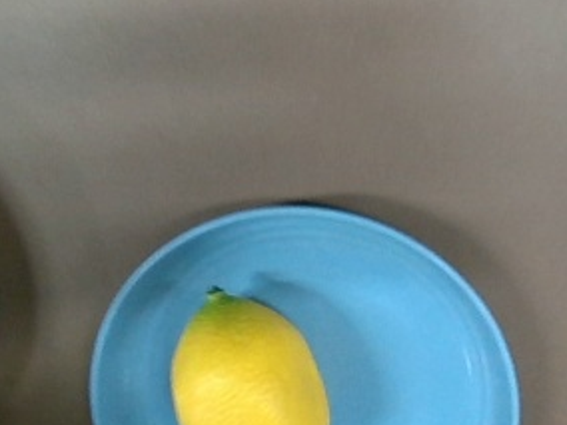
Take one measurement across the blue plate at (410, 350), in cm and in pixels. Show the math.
True span ≈ 19.6 cm
Opposite edges: (92, 400), (518, 400)
Span in pixels = 518 - 92 = 426 px
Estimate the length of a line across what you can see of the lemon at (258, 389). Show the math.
True span ≈ 6.3 cm
Opposite edges: (172, 389), (324, 389)
Span in pixels = 324 - 172 = 152 px
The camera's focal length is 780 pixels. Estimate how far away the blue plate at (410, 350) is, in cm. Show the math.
Distance = focal length * true span / span in pixels = 780 * 19.6 / 426 = 35.9 cm
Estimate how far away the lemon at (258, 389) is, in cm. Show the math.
Distance = focal length * true span / span in pixels = 780 * 6.3 / 152 = 32.3 cm
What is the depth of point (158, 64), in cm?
34.7
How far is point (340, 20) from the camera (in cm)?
33.8
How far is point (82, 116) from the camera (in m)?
0.354
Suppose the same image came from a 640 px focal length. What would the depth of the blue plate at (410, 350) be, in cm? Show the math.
Distance = focal length * true span / span in pixels = 640 * 19.6 / 426 = 29.4 cm
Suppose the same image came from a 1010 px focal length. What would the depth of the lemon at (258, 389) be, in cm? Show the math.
Distance = focal length * true span / span in pixels = 1010 * 6.3 / 152 = 41.9 cm
